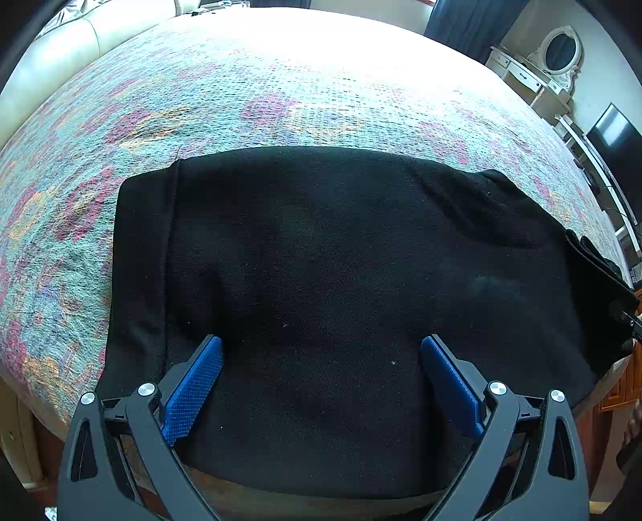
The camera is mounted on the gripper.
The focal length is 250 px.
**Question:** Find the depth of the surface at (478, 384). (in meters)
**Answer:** 0.067 m

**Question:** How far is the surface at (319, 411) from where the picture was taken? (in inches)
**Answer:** 3.5 in

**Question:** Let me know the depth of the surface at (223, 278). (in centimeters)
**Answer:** 10.2 cm

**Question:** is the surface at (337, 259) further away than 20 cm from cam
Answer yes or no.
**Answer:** no

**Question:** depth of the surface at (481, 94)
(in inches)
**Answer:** 15.4 in

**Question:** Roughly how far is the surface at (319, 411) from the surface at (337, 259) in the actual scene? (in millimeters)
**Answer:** 69 mm

